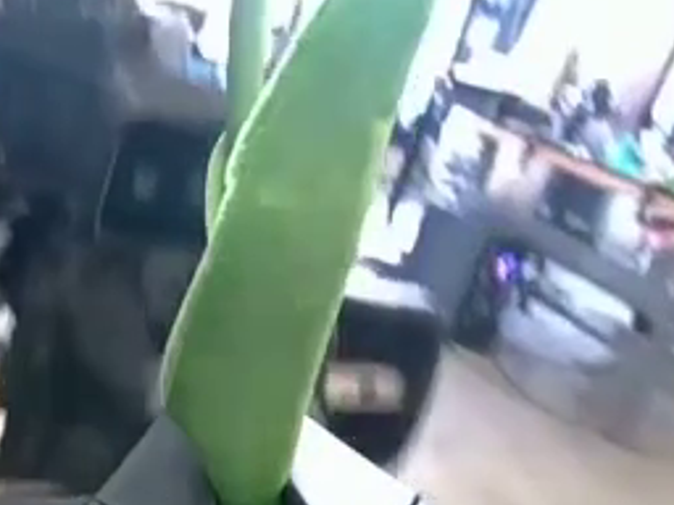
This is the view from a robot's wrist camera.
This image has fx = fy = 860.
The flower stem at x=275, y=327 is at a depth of 8 centimetres.
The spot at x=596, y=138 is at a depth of 372 centimetres.
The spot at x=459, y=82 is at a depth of 405 centimetres.
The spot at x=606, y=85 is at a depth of 404 centimetres.
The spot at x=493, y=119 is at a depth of 394 centimetres.
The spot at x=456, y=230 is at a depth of 357 centimetres.
